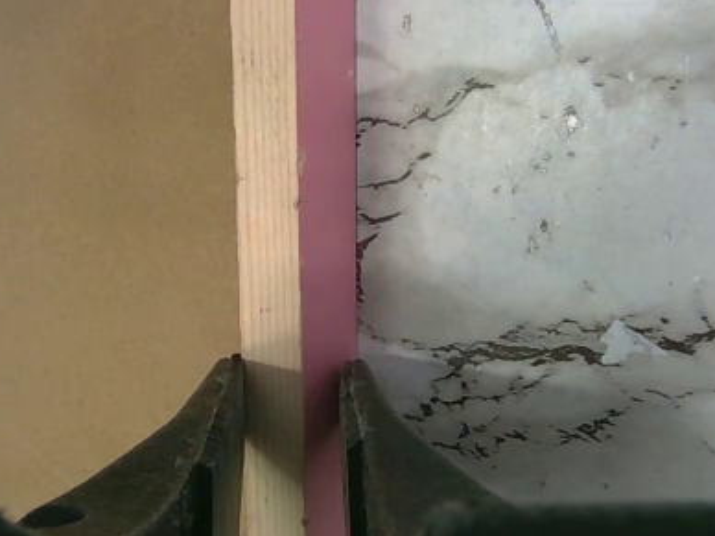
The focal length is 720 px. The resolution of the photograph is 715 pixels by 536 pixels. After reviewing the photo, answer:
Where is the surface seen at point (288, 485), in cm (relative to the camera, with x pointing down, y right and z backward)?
(4.3, -1.4, -14.2)

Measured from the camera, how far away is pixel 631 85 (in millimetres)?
117

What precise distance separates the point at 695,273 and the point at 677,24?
39mm

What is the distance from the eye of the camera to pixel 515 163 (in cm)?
12.9

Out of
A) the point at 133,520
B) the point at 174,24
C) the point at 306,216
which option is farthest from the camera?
the point at 174,24

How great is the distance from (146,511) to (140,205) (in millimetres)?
106

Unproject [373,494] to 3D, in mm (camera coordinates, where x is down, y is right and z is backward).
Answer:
(25, 2, -80)

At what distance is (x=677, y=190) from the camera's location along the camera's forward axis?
11.6 cm

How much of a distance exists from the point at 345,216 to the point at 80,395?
0.322 feet

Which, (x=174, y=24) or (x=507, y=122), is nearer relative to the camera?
(x=507, y=122)

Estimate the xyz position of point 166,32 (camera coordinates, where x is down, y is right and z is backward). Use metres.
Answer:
(-0.051, -0.041, -0.156)

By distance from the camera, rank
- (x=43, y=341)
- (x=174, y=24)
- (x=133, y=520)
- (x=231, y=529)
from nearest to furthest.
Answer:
(x=133, y=520)
(x=231, y=529)
(x=174, y=24)
(x=43, y=341)

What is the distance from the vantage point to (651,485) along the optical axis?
0.408ft

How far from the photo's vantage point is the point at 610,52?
11.8 cm

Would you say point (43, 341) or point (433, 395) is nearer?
point (433, 395)

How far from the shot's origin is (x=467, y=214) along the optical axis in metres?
0.14

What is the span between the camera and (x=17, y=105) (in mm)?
186

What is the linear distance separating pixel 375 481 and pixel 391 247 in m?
0.07

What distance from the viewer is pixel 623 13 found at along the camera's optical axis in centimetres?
11.7

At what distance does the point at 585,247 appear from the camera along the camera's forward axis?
0.12 meters

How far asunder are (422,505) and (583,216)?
0.220ft

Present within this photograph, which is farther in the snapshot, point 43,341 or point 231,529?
point 43,341

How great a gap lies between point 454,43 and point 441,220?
32 millimetres
